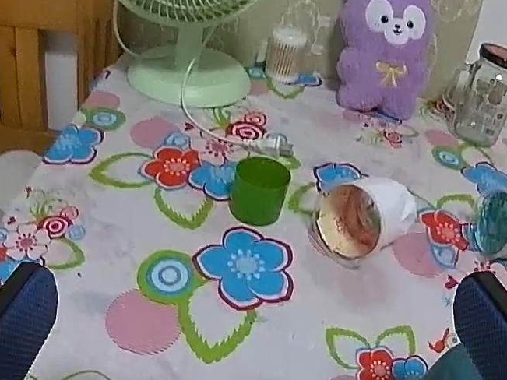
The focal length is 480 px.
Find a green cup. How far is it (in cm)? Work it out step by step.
Position in the image: (261, 190)
Edge pixels: (249, 225), (267, 156)
Apparent size = √((267 - 249)² + (225 - 156)²) = 71 px
Real size ≈ 6.9 cm
Distance from the camera = focal length · real size / apparent size = 480 · 6.9 / 71 = 46.6 cm
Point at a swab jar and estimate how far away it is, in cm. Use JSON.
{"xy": [286, 54], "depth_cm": 71.4}
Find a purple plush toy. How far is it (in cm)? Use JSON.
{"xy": [384, 46], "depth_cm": 65.2}
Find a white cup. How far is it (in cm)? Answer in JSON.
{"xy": [360, 213], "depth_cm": 45.2}
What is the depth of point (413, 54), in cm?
65.8
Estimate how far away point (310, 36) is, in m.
0.753
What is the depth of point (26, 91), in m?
0.774
